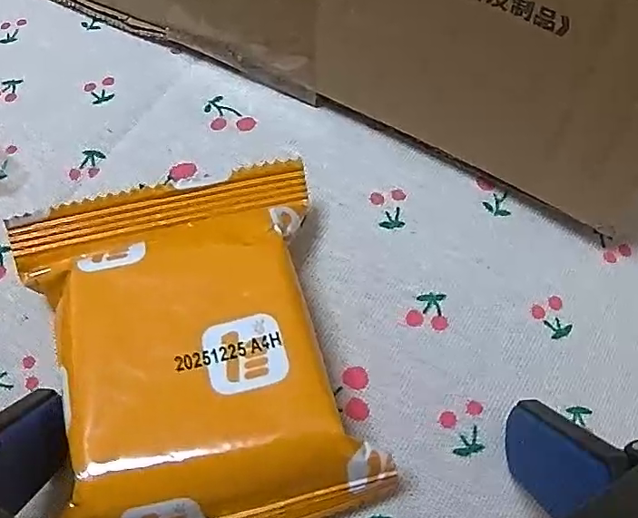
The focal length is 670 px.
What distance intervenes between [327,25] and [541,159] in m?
0.066

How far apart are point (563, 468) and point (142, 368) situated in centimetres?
8.2

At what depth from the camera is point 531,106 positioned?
0.517 ft

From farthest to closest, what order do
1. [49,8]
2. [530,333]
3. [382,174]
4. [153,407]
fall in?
[49,8]
[382,174]
[530,333]
[153,407]

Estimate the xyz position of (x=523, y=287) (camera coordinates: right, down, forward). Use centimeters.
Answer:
(5.5, 0.8, 17.6)

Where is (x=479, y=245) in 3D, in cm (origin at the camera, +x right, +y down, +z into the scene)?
(4.4, -0.4, 18.2)

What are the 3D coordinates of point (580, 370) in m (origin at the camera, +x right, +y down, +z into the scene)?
(0.068, 0.029, 0.164)

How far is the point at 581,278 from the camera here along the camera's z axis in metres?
0.178

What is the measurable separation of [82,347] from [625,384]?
0.133 meters

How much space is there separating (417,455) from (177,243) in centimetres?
7.3

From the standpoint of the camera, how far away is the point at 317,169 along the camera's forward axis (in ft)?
0.626

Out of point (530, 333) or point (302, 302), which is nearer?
point (302, 302)

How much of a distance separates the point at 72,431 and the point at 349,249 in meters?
0.087

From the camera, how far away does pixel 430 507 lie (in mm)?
145

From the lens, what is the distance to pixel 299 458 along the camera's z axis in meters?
0.125

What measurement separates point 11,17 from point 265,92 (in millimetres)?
106

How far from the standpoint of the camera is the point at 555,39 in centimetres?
13.9

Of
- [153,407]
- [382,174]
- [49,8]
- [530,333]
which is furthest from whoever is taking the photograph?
[49,8]

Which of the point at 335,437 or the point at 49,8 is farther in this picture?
the point at 49,8

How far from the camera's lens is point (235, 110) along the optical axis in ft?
0.655

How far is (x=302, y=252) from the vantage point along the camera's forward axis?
0.581ft

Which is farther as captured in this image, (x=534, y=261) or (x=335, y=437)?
(x=534, y=261)

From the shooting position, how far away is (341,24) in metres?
0.169
